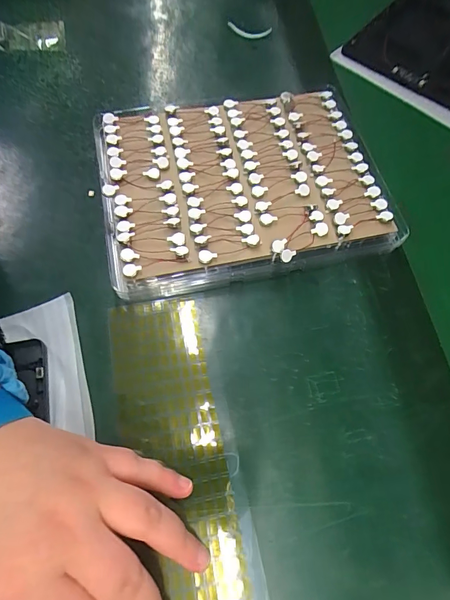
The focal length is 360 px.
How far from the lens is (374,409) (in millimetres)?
229

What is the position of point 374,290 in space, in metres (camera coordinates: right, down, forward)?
(0.108, -0.007, 0.262)

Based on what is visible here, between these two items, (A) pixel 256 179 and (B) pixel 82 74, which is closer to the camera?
(A) pixel 256 179

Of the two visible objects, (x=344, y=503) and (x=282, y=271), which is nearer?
(x=344, y=503)

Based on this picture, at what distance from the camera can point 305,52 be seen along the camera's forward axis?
1.515 feet

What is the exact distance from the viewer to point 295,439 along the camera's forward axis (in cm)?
22.3

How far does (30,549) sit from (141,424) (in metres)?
0.085

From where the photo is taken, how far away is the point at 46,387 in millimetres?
228

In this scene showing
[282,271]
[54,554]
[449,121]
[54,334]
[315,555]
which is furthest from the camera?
[449,121]

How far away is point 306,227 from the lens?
255mm

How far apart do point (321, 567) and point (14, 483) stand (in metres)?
0.162

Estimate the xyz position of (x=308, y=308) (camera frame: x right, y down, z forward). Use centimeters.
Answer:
(6.0, 0.6, 25.8)

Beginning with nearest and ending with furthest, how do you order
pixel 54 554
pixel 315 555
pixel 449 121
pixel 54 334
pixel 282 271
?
pixel 54 554 < pixel 315 555 < pixel 54 334 < pixel 282 271 < pixel 449 121

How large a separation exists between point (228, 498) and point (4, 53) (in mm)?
455

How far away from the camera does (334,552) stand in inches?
7.78

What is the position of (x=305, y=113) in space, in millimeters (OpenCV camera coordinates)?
(66, -154, 298)

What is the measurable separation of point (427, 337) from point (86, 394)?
0.230 metres

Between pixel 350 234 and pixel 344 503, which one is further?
pixel 350 234

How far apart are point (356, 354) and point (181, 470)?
0.134 metres

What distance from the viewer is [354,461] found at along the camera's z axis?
8.55 inches

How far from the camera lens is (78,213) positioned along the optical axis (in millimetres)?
291

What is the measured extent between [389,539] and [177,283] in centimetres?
19.7

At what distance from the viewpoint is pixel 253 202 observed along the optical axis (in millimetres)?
265
